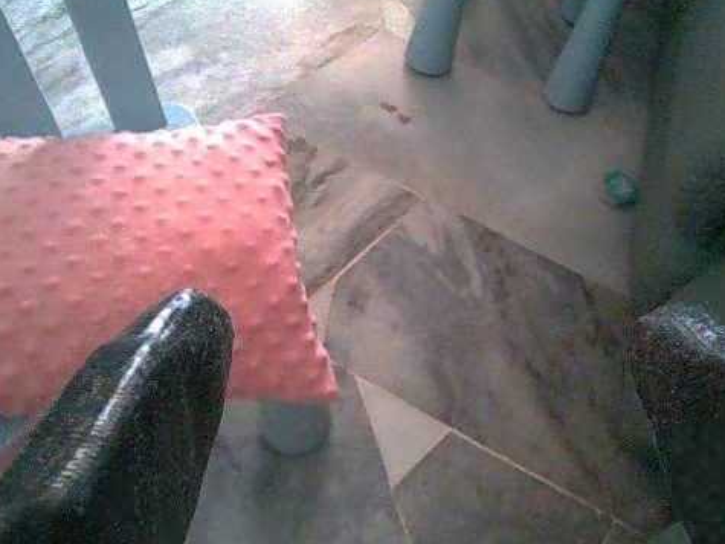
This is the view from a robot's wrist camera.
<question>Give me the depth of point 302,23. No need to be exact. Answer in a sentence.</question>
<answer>From the viewpoint of this photo, point 302,23 is 114 centimeters away.</answer>
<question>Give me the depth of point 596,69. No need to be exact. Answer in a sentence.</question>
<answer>From the viewpoint of this photo, point 596,69 is 99 centimeters away.</answer>
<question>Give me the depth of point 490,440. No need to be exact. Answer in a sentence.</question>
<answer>From the viewpoint of this photo, point 490,440 is 77 centimeters away.</answer>
